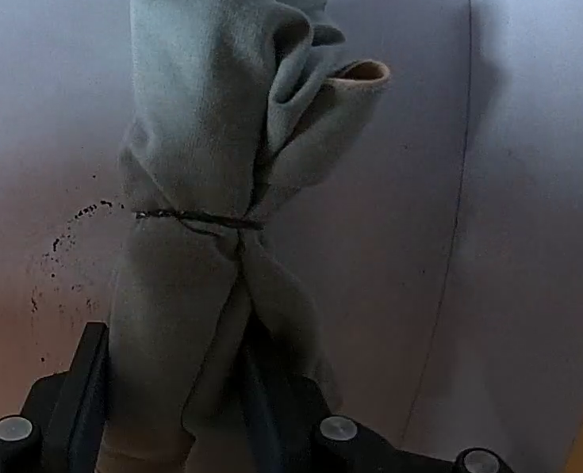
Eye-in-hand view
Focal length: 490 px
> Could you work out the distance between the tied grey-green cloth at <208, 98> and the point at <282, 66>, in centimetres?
1.5
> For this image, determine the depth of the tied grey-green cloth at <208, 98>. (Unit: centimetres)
8.3
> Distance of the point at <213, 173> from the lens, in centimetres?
8.7
